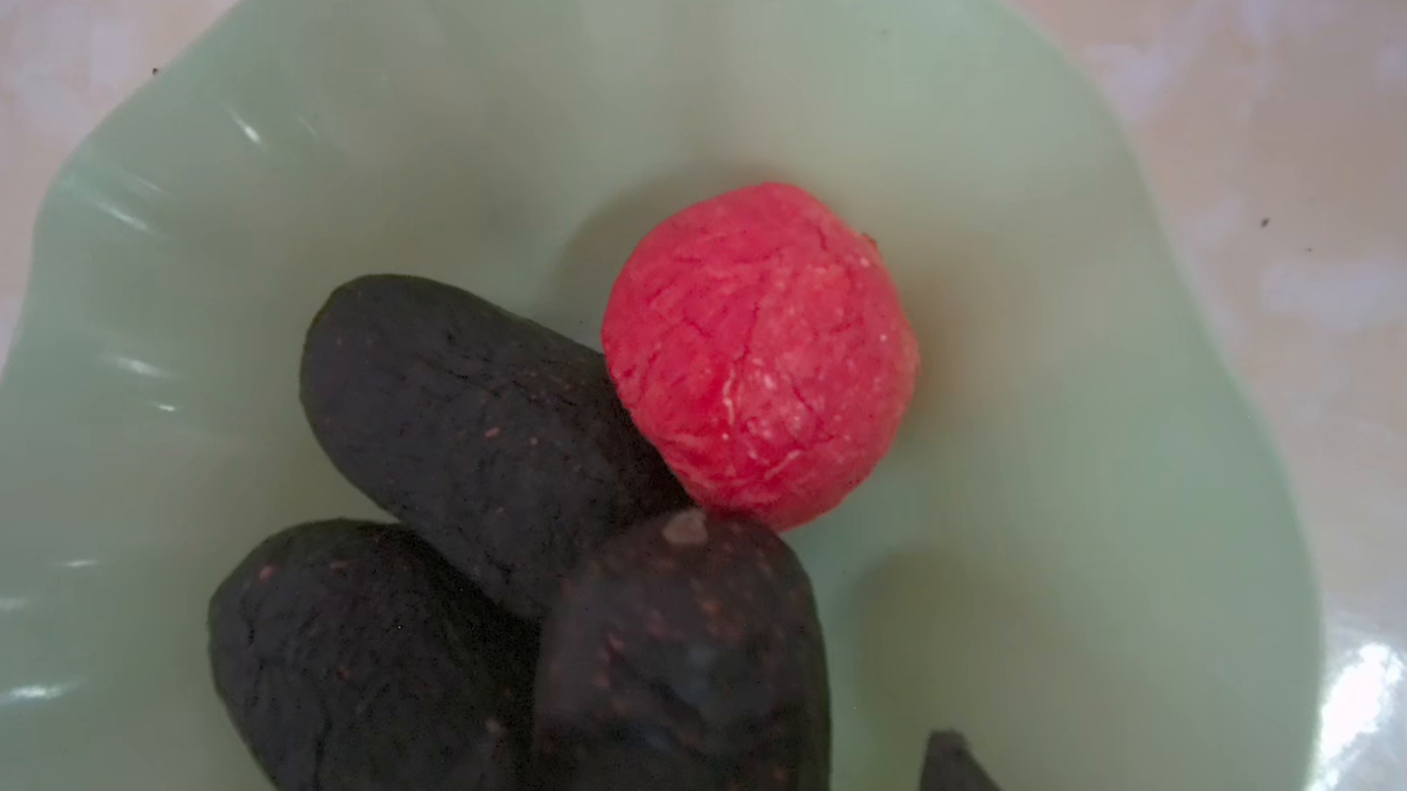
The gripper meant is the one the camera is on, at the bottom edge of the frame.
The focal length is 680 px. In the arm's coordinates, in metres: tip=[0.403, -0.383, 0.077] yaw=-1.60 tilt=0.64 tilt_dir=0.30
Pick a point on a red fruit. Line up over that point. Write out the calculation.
Red fruit: pixel (762, 351)
Where the gripper would land: (776, 656)
Offset right in the picture ≈ 0.008 m, ignoring height (the point only appears left of the landing spot because of the viewpoint)
Offset up in the picture ≈ 0.055 m
Picture right, in the arm's axes = (cos(yaw), sin(yaw)) = (cos(-1.60), sin(-1.60)) = (-0.029, -1.000)
Picture up, in the arm's axes = (-sin(yaw), cos(yaw)) = (1.000, -0.029)
Move = offset right × picture right + offset up × picture up = 0.008 × (-0.029, -1.000) + 0.055 × (1.000, -0.029) = (0.055, -0.010) m
New position = tip + move = (0.403, -0.383) + (0.055, -0.010) = (0.458, -0.393) m
Distance to move = √(0.055² + (-0.010)²) = 0.056 m
Lined up before the move (within 0.02 m)? 0.056 ≥ 0.02, so no
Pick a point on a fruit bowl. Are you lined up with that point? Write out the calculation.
Fruit bowl: pixel (532, 57)
Where the gripper would land: (776, 656)
Offset right in the picture ≈ -0.037 m
Offset up in the picture ≈ 0.113 m
Picture right, in the arm's axes = (cos(yaw), sin(yaw)) = (cos(-1.60), sin(-1.60)) = (-0.029, -1.000)
Picture up, in the arm's axes = (-sin(yaw), cos(yaw)) = (1.000, -0.029)
Move = offset right × picture right + offset up × picture up = -0.037 × (-0.029, -1.000) + 0.113 × (1.000, -0.029) = (0.114, 0.034) m
New position = tip + move = (0.403, -0.383) + (0.114, 0.034) = (0.517, -0.349) m
Distance to move = √(0.114² + 0.034²) = 0.119 m
Lined up (within 0.02 m)? 0.119 ≥ 0.02, so no
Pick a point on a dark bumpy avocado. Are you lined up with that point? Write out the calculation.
Dark bumpy avocado: pixel (465, 411)
Where the gripper would land: (776, 656)
Offset right in the picture ≈ -0.047 m
Offset up in the picture ≈ 0.050 m
Picture right, in the arm's axes = (cos(yaw), sin(yaw)) = (cos(-1.60), sin(-1.60)) = (-0.029, -1.000)
Picture up, in the arm's axes = (-sin(yaw), cos(yaw)) = (1.000, -0.029)
Move = offset right × picture right + offset up × picture up = -0.047 × (-0.029, -1.000) + 0.050 × (1.000, -0.029) = (0.051, 0.046) m
New position = tip + move = (0.403, -0.383) + (0.051, 0.046) = (0.454, -0.337) m
Distance to move = √(0.051² + 0.046²) = 0.069 m
Lined up (within 0.02 m)? 0.069 ≥ 0.02, so no
